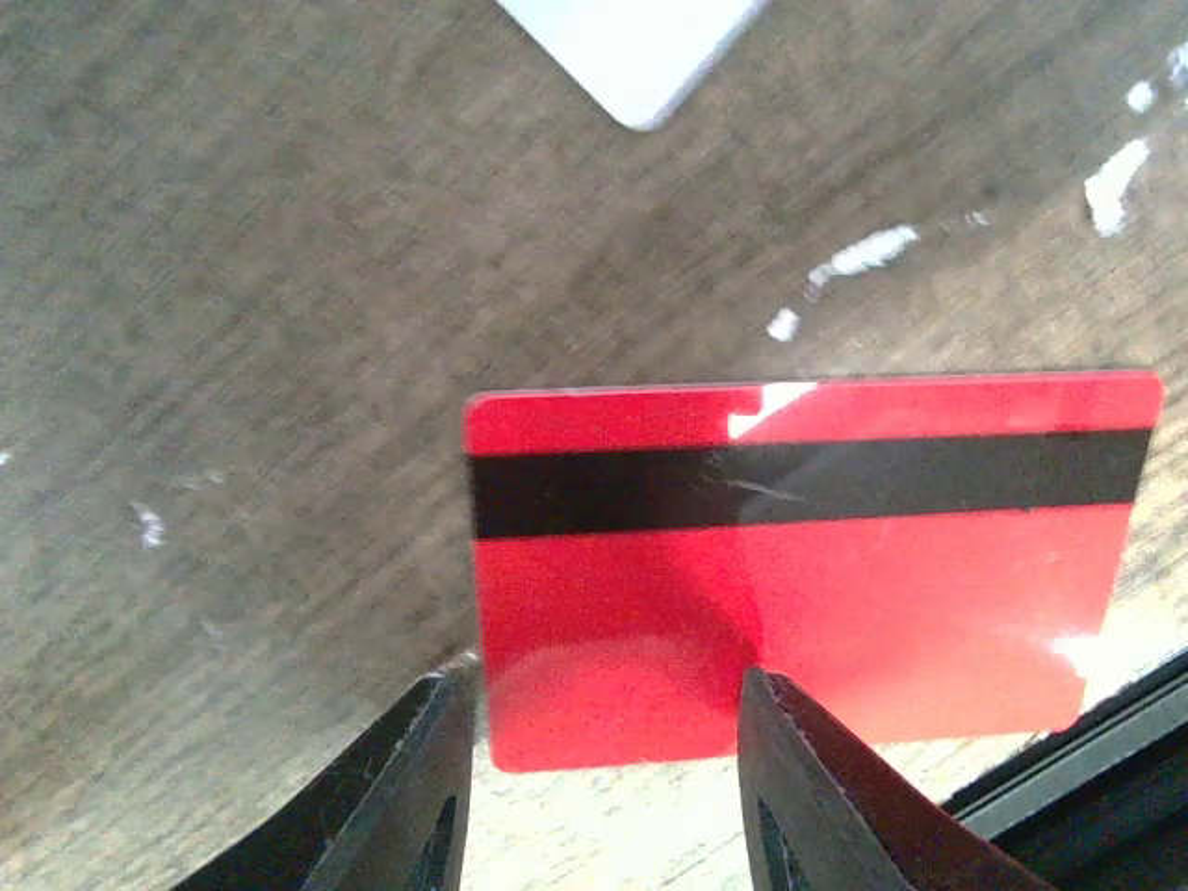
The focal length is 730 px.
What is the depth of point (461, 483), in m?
0.09
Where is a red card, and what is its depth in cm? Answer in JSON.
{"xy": [901, 546], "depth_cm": 9.4}
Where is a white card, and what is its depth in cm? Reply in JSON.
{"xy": [637, 54], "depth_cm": 7.3}
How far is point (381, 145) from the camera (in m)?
0.07
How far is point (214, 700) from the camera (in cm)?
9.3
